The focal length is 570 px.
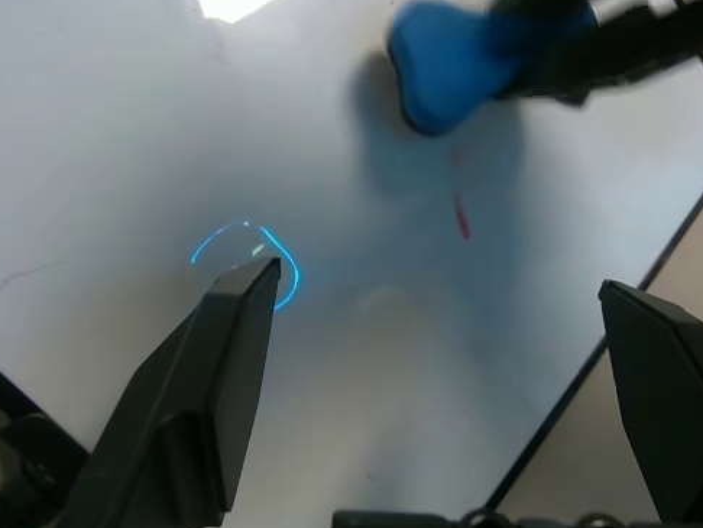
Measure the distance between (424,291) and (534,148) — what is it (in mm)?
73

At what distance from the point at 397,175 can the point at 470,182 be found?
3.0cm

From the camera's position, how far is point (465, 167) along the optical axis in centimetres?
20.3

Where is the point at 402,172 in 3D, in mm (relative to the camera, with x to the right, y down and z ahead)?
(18, -31, 193)

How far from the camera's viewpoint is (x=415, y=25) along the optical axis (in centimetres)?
17.8

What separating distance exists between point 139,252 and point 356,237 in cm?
6.5

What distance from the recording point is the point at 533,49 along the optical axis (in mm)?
175

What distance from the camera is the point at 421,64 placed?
0.580ft

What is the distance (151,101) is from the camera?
0.533 feet

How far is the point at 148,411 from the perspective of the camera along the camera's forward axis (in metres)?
0.079

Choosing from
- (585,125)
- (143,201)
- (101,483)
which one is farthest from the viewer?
(585,125)

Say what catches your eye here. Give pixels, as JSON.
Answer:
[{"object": "black knob", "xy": [15, 508]}]

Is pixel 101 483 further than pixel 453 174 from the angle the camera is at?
No

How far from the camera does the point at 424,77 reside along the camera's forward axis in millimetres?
177

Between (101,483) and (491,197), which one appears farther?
(491,197)

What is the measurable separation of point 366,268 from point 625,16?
105 mm

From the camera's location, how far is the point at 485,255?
0.207m

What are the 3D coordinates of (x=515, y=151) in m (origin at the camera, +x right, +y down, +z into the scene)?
(0.062, -0.043, 0.213)
